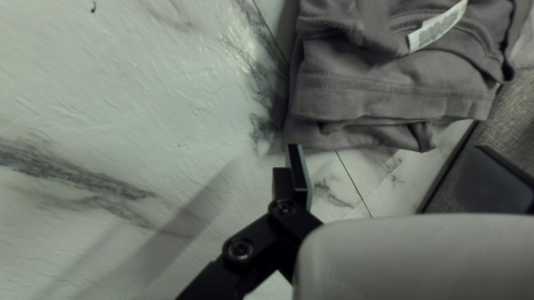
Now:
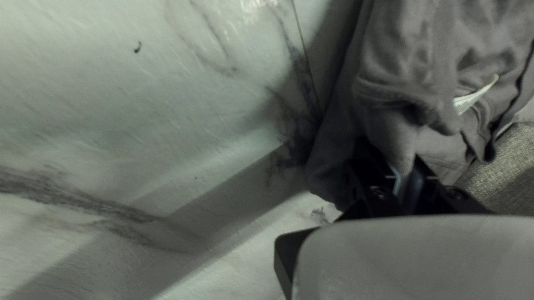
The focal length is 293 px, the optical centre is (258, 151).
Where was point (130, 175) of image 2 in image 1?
[112, 144]
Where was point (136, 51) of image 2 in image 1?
[92, 11]
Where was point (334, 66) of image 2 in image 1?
[288, 16]
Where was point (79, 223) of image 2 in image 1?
[72, 199]
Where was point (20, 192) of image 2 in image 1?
[11, 164]
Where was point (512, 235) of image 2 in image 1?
on the gripper
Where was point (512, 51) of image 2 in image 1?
out of view
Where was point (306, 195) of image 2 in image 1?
hidden
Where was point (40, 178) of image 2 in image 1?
[27, 148]
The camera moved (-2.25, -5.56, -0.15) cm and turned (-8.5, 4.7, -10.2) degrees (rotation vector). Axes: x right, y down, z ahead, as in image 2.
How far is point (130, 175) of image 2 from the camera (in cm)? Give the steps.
Same point in image 1: (112, 144)
Lens distortion: small
With the camera's turn undone = (112, 144) rotated by (8.5, -4.7, 10.2) degrees = (85, 69)
Shift in y = 69 − 175 = -106 px
Pixels from centre = 69 − 151 = -82 px
Depth = (focal length × move down − pixels from centre × move ahead) / shift = (293 × (-5.56) − (-82) × (-0.15)) / (-106) = (-1629.08 − 12.3) / (-106) = -1641.38 / (-106) = 15.5 cm
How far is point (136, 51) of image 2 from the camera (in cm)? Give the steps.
Same point in image 1: (92, 11)
Lens distortion: small
With the camera's turn undone = (92, 11) rotated by (8.5, -4.7, 10.2) degrees = (76, -91)
Shift in y = -91 − 51 = -142 px
Pixels from centre = -91 − 151 = -242 px
Depth = (focal length × move down − pixels from centre × move ahead) / shift = (293 × (-5.56) − (-242) × (-0.15)) / (-142) = (-1629.08 − 36.3) / (-142) = -1665.38 / (-142) = 11.7 cm
